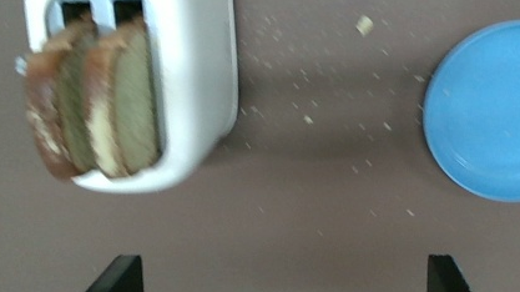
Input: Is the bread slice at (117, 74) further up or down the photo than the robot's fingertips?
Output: Up.
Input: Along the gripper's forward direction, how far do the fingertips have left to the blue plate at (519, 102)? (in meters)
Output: Approximately 0.370 meters.
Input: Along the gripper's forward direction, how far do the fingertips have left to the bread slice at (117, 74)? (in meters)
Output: Approximately 0.165 meters.
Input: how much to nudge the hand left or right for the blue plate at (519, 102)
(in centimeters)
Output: Right: 23.3 centimeters.
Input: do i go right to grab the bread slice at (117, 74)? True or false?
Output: False.
